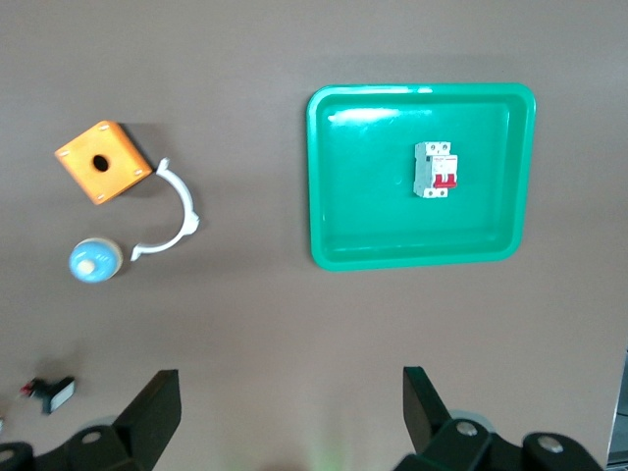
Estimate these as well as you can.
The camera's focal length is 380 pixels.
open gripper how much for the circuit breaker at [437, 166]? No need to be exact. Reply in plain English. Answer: It measures about 0.06 m.
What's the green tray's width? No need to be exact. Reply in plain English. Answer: Something like 0.33 m.
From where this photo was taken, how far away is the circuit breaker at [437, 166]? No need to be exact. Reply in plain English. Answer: The circuit breaker at [437, 166] sits about 0.51 m away.
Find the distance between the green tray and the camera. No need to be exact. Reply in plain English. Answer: It's 0.59 m away.
